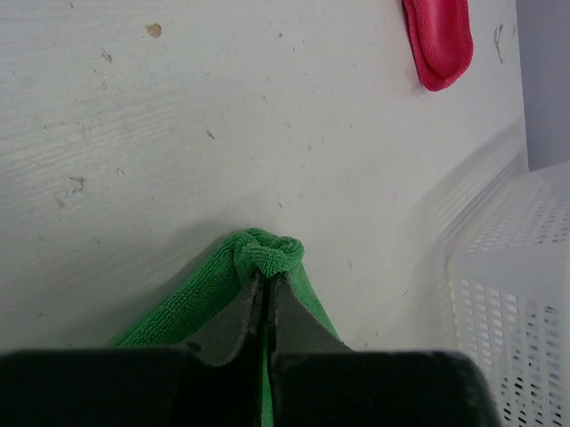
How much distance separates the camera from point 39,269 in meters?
0.118

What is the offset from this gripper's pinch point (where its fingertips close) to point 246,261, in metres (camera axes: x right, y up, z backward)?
(-0.011, 0.005, -0.001)

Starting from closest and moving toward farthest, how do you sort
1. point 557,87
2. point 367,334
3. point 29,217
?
1. point 29,217
2. point 367,334
3. point 557,87

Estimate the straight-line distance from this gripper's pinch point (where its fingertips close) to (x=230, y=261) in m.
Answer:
0.022

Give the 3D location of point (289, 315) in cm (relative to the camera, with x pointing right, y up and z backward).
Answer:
(0.0, -2.6, -9.3)

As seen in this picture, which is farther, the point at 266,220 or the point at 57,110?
the point at 266,220

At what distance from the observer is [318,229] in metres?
0.214

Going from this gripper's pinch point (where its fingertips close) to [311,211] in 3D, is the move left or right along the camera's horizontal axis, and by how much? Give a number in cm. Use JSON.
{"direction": "right", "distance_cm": 2.0}

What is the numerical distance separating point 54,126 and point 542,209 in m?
0.400

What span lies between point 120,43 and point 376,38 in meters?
0.183

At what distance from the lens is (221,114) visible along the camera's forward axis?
0.165 m

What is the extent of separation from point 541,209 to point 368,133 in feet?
0.732

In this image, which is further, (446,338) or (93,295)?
(446,338)

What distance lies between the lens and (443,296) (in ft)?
1.120

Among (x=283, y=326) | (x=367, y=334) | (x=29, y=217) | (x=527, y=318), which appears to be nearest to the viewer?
(x=283, y=326)

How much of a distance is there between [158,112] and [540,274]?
0.284 meters

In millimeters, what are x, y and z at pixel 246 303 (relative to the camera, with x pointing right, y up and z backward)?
(-13, -26, -102)

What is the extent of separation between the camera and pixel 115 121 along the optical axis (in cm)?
13.3

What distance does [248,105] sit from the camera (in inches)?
6.91

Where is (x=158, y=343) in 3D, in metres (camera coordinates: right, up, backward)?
(-0.054, -0.052, -0.141)

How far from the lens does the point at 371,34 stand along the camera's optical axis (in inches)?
9.63

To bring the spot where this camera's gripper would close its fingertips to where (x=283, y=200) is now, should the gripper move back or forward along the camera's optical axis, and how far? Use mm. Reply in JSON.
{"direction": "forward", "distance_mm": 45}

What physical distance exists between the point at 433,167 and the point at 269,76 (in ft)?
0.645

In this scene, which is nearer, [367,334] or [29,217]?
[29,217]

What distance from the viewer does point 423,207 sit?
30.6cm

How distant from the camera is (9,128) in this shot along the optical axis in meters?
0.111
